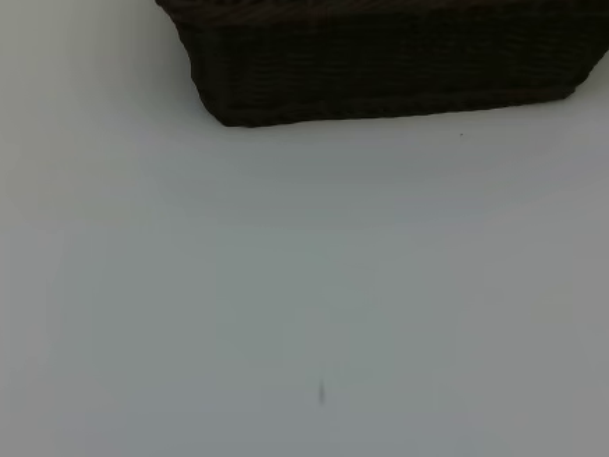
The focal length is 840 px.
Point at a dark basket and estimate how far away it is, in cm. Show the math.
Pixel: (360, 50)
Endpoints: (186, 46), (608, 46)
Size in the image = 608 - 186 = 422 px
Physical size: about 23.9 cm
Distance from the camera = focal length * physical size / size in the image = 840 * 23.9 / 422 = 47.6 cm
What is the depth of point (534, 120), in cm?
53.0
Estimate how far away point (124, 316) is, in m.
0.447
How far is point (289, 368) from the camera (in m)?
0.429
